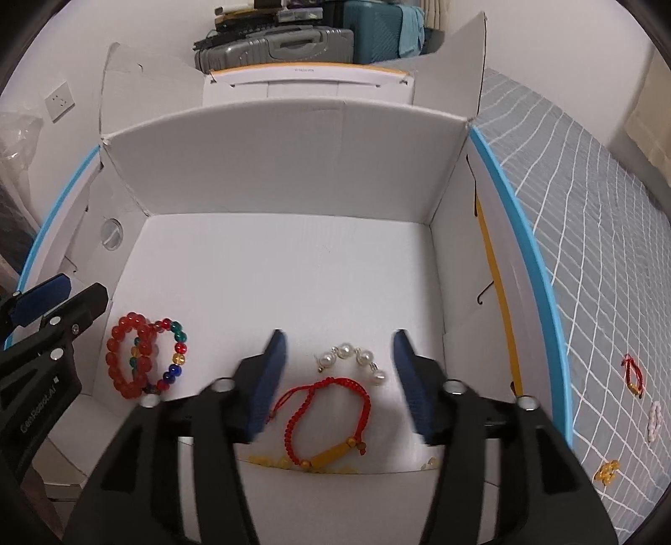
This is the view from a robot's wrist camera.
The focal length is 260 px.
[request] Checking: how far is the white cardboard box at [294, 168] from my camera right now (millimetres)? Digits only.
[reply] 201
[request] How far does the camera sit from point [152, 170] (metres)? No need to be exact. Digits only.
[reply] 0.19
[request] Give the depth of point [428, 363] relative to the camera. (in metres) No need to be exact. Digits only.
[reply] 0.09
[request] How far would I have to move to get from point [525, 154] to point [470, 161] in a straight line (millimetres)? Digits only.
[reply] 450
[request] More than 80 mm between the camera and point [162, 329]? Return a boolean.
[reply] true
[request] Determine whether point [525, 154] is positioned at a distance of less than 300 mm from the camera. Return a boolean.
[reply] false
